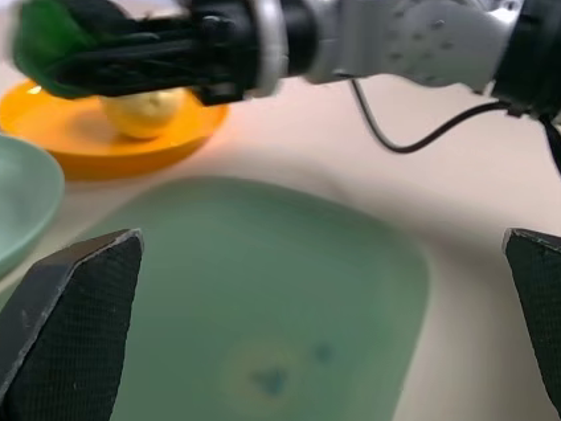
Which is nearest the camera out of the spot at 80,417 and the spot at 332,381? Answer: The spot at 80,417
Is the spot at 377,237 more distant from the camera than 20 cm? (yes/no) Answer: Yes
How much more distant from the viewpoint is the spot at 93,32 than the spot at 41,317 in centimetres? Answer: 19.5 cm
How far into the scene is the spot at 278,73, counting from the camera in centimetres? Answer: 29.2 cm
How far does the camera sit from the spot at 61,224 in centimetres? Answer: 32.9 cm
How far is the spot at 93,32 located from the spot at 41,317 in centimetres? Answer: 23.0 cm
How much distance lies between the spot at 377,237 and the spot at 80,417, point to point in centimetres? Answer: 28.6 cm
